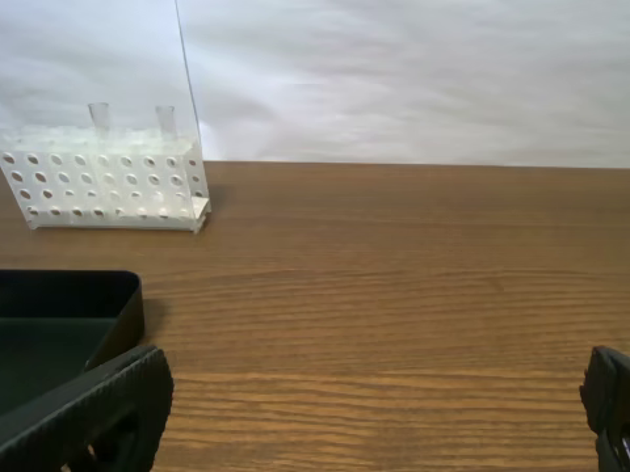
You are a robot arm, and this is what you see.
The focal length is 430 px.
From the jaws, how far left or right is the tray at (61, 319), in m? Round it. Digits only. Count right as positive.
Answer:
-0.25
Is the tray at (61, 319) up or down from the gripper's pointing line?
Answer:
down
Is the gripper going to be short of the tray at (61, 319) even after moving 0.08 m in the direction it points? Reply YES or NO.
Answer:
YES.
